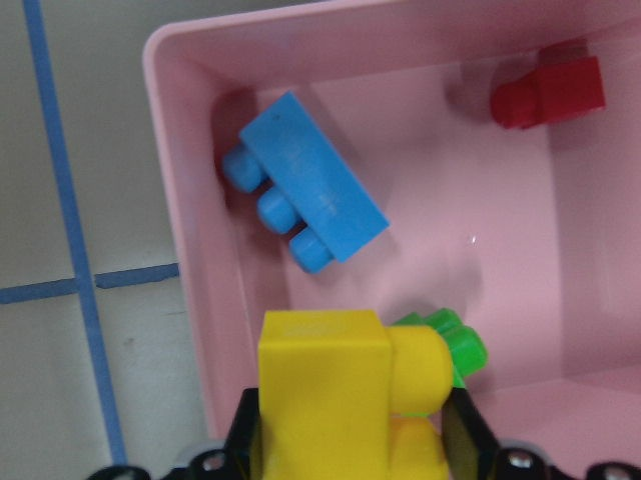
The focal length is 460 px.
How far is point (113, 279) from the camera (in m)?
0.303
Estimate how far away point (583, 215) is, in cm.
31.3
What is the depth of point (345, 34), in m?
0.218
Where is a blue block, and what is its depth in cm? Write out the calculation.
Position in the image: (283, 149)
Endpoints: (250, 123), (354, 253)
Apparent size = sqrt((354 - 250)^2 + (253 - 123)^2) = 166 px
Real size ≈ 9.5 cm
Depth = focal length * real size / apparent size = 460 * 9.5 / 166 = 26.3 cm
